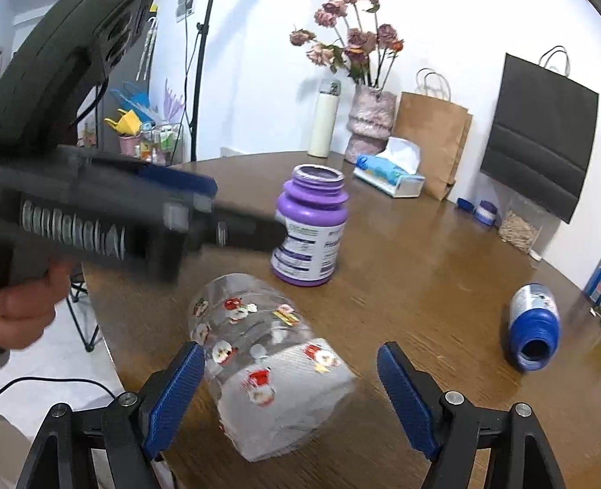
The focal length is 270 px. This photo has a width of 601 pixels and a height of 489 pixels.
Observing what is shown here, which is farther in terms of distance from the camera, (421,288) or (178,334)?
(421,288)

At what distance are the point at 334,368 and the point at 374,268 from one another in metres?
0.207

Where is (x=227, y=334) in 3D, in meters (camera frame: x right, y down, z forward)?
(-0.033, 0.040, 0.113)

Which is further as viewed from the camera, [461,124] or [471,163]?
[471,163]

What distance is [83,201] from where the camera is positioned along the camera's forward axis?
5.3cm

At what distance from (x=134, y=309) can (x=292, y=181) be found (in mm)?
169

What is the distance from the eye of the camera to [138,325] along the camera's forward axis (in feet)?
0.562

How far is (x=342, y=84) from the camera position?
2.633 ft

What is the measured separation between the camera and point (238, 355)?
10.3 cm

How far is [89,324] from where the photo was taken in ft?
2.897

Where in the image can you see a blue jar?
(533,326)

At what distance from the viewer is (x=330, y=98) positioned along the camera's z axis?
656 mm

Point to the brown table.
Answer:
[426, 272]

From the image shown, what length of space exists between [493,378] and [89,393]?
3.848 feet

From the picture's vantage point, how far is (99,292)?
0.619 ft

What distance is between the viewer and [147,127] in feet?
5.602

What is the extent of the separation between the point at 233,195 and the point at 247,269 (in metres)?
0.188

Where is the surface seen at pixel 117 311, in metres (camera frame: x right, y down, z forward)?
(-0.149, 0.052, 0.177)

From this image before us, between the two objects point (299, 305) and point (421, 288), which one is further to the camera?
point (421, 288)
